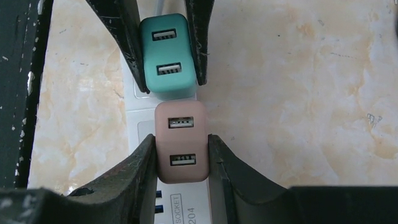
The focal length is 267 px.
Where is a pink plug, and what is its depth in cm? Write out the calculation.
Location: (181, 133)
Edges: (178, 100), (184, 183)
Size in pixels = sqrt((184 - 178)^2 + (183 - 100)^2) = 83 px
True size ≈ 3.9 cm
Depth = focal length * true size / size in pixels = 267 * 3.9 / 83 = 12.5 cm
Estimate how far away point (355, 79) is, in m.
0.21
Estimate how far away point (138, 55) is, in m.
0.13
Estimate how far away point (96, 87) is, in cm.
21.0
